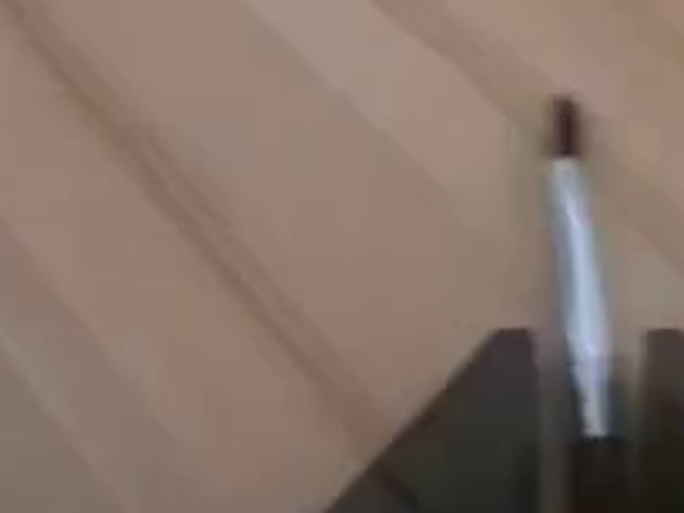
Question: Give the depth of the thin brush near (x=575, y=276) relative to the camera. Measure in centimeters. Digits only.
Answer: 8.0

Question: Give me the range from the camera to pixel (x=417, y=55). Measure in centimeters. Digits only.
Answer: 8.6

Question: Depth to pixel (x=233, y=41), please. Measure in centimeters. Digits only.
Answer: 8.8

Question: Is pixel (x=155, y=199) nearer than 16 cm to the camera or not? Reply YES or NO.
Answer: YES

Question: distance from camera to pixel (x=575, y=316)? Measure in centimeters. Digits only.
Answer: 7.9

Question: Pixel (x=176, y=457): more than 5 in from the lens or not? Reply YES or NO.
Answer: NO

